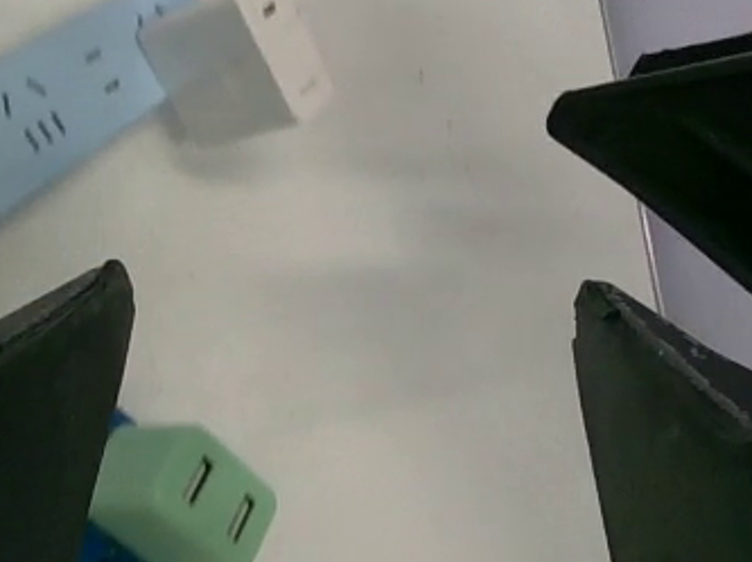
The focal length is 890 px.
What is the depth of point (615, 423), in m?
0.123
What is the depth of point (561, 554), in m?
0.545
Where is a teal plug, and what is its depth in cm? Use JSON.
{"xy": [177, 497], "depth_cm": 22.2}
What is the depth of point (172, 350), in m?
0.356
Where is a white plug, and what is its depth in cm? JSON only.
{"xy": [238, 64], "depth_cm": 32.2}
